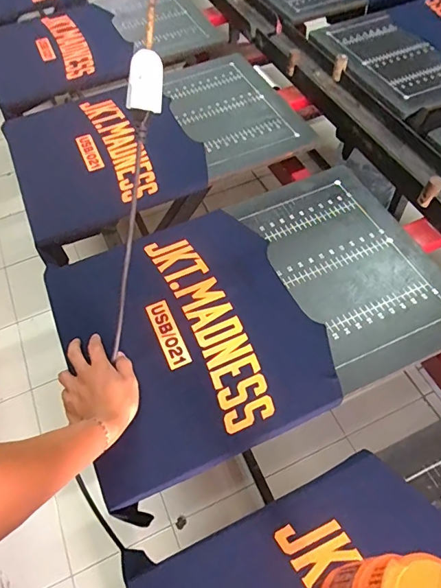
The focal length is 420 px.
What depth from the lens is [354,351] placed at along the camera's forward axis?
0.62 meters

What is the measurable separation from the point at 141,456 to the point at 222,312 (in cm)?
24.3

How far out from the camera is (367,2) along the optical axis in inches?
50.44

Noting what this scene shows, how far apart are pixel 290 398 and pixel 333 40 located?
37.83 inches

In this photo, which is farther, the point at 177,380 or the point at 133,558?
the point at 177,380

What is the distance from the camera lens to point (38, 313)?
1.82 meters

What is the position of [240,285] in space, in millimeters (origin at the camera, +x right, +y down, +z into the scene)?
(33, -15, 693)

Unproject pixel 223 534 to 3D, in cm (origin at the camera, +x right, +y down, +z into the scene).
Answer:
(0.4, 28.7, 50.2)

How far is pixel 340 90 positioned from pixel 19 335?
1.53m

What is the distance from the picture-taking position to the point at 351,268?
2.306 ft

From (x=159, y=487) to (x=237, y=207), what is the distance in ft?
1.61

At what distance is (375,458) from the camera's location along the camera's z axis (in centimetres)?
53.8

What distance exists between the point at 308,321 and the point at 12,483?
44.3 cm

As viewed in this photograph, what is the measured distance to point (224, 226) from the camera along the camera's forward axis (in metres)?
0.77

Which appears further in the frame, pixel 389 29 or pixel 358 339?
pixel 389 29

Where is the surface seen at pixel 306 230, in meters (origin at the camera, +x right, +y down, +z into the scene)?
(0.154, -0.113, 0.756)

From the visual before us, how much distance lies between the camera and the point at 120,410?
0.55 meters

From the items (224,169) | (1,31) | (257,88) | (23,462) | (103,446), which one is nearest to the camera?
(23,462)

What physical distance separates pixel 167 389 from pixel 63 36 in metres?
1.13

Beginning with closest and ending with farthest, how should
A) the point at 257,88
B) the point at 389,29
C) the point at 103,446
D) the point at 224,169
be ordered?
the point at 103,446, the point at 224,169, the point at 257,88, the point at 389,29

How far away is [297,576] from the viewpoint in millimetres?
483

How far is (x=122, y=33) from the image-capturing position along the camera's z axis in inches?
48.79

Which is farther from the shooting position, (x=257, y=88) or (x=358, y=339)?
(x=257, y=88)
